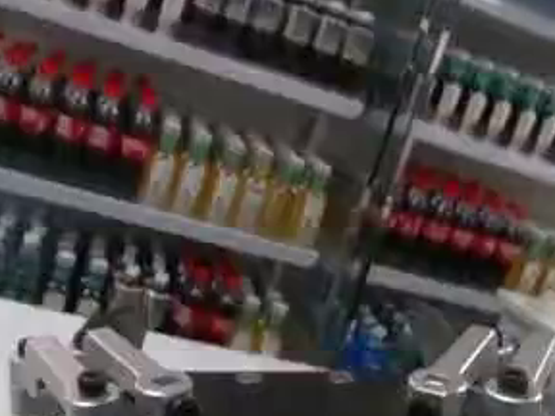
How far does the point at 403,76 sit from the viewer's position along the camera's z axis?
4.308 feet

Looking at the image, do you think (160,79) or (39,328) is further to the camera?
(160,79)

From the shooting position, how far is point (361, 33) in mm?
1438

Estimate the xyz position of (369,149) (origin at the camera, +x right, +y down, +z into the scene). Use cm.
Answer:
(19.7, -13.0, 139.0)

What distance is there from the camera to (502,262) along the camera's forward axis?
1.643 meters

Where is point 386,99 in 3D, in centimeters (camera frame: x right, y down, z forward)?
(23.0, -23.3, 135.3)

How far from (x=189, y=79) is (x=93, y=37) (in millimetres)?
265

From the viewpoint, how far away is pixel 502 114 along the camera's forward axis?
1.561 metres

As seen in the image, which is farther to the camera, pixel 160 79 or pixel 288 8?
pixel 160 79

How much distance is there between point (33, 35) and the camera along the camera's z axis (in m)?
1.486

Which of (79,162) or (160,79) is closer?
(79,162)

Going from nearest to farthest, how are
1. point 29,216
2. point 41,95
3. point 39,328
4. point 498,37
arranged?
point 39,328, point 41,95, point 29,216, point 498,37

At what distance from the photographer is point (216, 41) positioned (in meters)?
1.373

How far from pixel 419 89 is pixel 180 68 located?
2.040ft

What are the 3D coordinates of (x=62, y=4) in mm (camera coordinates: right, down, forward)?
(-427, -404, 1214)

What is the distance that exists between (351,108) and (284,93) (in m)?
0.163

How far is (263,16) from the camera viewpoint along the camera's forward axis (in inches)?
53.85

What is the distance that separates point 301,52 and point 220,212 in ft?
1.323

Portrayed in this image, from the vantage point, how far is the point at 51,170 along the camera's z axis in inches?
51.47

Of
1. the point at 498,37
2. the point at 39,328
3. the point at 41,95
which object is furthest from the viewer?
the point at 498,37

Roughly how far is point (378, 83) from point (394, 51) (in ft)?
0.255

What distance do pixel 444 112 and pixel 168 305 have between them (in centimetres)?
78.3

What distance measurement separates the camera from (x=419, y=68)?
1.287 meters
